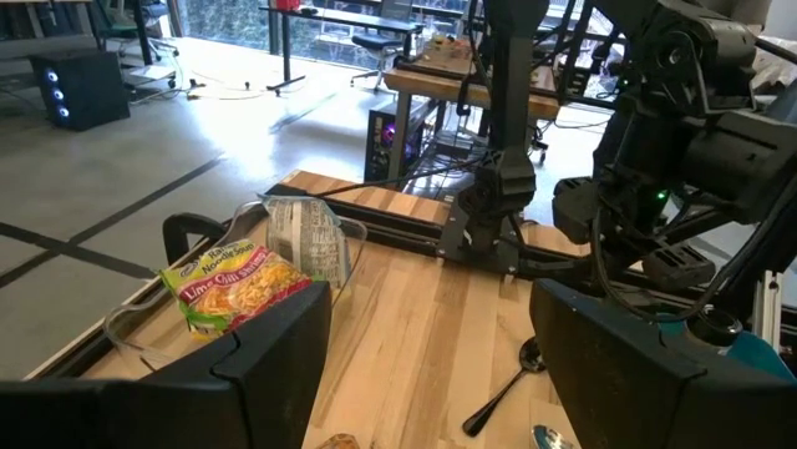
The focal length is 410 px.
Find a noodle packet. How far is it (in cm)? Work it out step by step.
Pixel: (239, 280)
Opposite edges: (181, 309), (277, 254)
Apparent size = √((277 - 181)² + (309 - 254)²) = 111 px
Real size ≈ 11.4 cm
Depth = focal length × real size / apparent size = 410 × 11.4 / 111 = 42.1 cm
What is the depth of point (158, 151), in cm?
285.5
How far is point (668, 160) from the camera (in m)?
0.36
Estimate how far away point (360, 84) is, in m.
4.94
